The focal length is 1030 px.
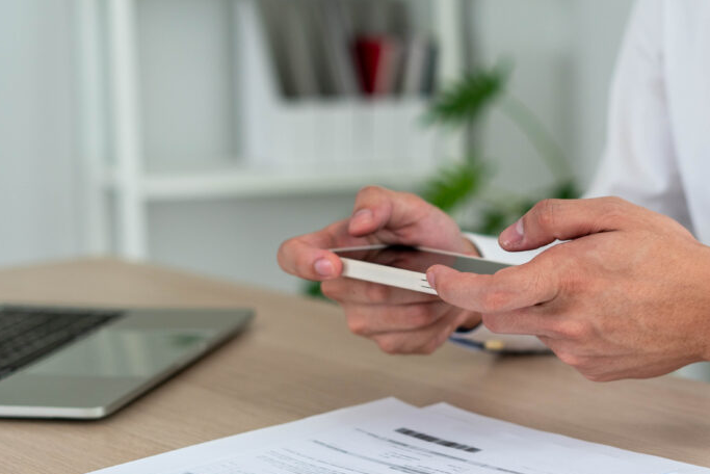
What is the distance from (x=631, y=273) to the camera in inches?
24.5

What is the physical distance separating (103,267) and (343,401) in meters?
0.68

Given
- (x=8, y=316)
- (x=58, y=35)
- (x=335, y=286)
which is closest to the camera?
(x=335, y=286)

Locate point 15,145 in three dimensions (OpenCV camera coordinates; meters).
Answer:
(-0.74, -0.20, 2.24)

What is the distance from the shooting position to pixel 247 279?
2.52 m

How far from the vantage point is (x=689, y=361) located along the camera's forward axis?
25.9 inches

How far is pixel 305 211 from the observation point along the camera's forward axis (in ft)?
8.48

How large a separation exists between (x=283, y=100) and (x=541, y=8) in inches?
26.3

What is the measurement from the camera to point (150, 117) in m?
2.37

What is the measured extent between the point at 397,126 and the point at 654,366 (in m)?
1.67

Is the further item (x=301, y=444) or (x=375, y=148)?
(x=375, y=148)

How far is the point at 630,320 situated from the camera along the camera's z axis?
0.63 metres

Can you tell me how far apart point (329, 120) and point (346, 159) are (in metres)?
0.10

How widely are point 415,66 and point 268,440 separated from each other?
5.68 feet

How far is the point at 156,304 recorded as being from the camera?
1.11 metres

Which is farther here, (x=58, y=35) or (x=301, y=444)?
(x=58, y=35)

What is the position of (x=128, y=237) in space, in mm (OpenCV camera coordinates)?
(-463, 1, 2093)

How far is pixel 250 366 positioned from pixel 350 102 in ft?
4.83

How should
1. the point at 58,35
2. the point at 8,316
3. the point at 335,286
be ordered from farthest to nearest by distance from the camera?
the point at 58,35 > the point at 8,316 > the point at 335,286

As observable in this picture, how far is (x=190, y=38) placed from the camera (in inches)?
93.6

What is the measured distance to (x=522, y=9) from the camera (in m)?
2.42

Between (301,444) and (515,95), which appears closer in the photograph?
(301,444)

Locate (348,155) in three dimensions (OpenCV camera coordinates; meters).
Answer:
(-0.01, -0.18, 2.28)
